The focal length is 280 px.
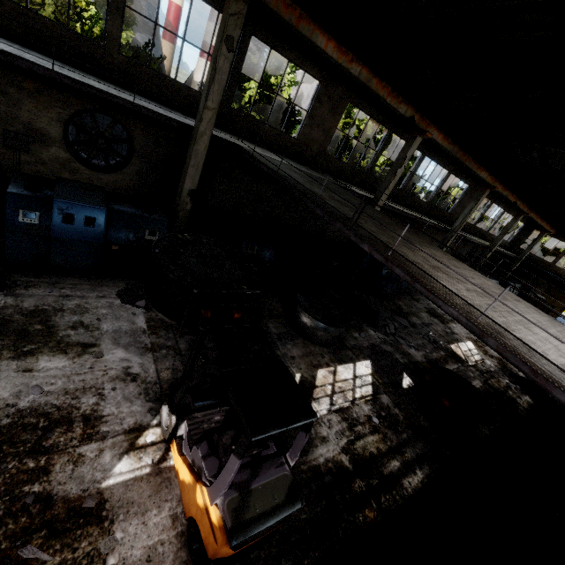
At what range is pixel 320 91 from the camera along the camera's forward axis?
43.2 ft

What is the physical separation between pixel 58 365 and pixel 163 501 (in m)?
3.12

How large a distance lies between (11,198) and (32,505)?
5.86m

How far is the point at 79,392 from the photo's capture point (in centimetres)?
499

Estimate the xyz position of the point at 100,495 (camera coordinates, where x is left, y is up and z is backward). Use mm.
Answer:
(2572, -3008, -3986)

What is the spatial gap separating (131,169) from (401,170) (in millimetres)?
12714

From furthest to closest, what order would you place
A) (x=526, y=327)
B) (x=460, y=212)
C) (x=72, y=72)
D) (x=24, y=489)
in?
(x=460, y=212) → (x=72, y=72) → (x=526, y=327) → (x=24, y=489)

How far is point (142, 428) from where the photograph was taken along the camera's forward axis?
4934mm

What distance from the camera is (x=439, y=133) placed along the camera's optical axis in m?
14.3

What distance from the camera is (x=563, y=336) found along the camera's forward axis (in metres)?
5.80

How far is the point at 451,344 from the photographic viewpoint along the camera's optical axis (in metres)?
13.8

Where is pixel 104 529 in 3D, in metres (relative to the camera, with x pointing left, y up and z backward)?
(2.35, -3.26, -3.73)

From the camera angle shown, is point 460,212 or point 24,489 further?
point 460,212

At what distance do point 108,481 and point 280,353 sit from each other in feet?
15.5

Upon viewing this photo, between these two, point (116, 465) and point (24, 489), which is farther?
point (116, 465)

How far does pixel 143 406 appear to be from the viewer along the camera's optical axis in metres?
5.25

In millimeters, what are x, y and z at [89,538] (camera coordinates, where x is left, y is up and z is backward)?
(2466, -3267, -3611)

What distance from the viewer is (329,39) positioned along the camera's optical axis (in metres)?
9.28

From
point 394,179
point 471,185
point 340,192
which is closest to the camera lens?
point 340,192

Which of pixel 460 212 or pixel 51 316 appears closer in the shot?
pixel 51 316

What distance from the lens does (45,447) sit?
418 centimetres

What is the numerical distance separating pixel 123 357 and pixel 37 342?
4.96 ft

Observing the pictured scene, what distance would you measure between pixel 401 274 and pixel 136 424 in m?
5.46
